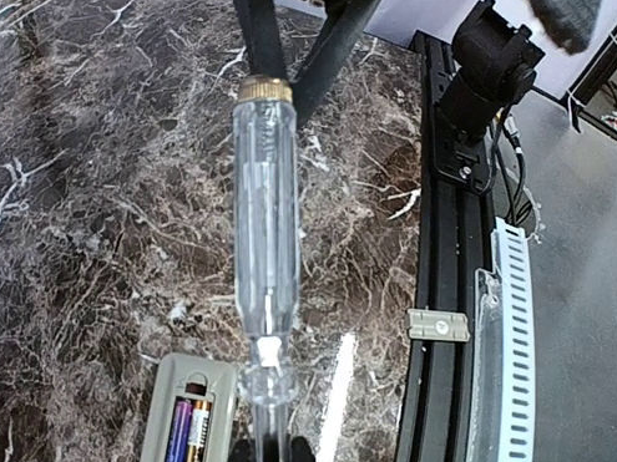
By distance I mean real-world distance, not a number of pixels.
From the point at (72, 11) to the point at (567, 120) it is 73 cm.
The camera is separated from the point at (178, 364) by 24 cm.
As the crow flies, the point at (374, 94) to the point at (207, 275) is 30 cm.
